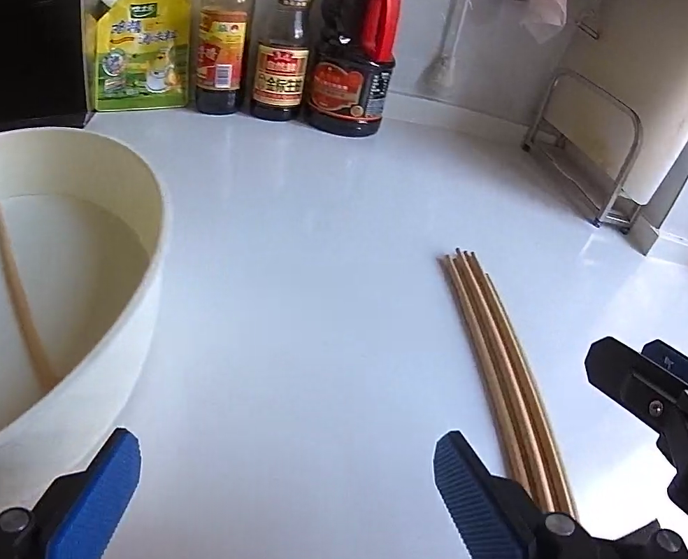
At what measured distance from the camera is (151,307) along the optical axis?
0.175m

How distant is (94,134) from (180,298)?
0.134m

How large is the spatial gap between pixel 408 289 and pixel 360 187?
14.4 cm

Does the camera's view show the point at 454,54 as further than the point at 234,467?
Yes

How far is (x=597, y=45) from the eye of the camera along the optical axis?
0.498 meters

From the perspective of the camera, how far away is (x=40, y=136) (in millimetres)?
252

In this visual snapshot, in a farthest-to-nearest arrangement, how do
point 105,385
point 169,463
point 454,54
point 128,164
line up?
point 454,54
point 128,164
point 169,463
point 105,385

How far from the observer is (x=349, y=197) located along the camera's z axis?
40.5 cm

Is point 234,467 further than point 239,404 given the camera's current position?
No

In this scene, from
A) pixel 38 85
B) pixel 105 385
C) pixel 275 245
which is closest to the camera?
pixel 105 385

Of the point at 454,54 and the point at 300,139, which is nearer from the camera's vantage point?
the point at 300,139

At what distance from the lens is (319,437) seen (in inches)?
8.56

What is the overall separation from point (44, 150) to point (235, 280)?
0.186 metres

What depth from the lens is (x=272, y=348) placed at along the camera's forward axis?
10.03 inches

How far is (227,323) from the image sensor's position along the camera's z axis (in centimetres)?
26.1

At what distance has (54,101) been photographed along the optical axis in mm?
417

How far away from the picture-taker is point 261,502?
0.183 metres

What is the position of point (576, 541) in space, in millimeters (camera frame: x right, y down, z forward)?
(48, 49, 64)

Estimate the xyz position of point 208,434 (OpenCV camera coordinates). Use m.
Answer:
(-0.069, 0.080, 0.203)

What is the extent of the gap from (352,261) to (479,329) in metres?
0.110

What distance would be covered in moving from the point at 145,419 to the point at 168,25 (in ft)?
1.605

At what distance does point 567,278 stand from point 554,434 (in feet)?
0.657

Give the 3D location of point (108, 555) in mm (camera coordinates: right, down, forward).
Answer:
(-103, 124, 142)
